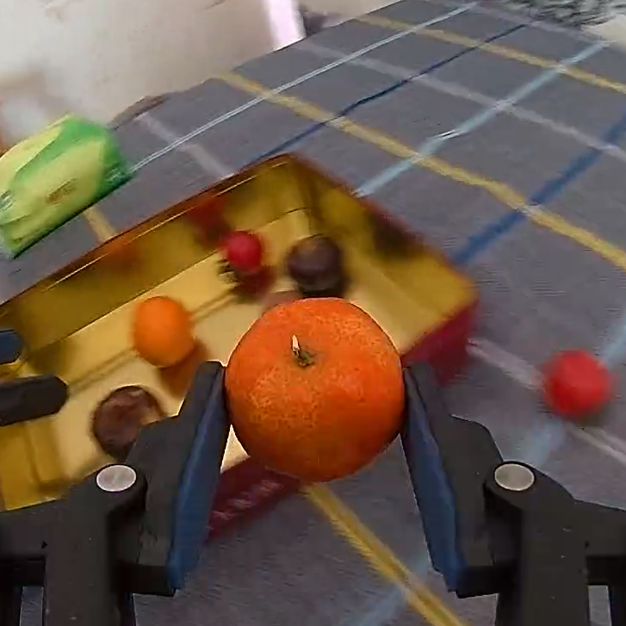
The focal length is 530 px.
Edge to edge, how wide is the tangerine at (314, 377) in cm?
Approximately 3.7 cm.
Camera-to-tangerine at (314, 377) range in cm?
Approximately 10.3 cm.
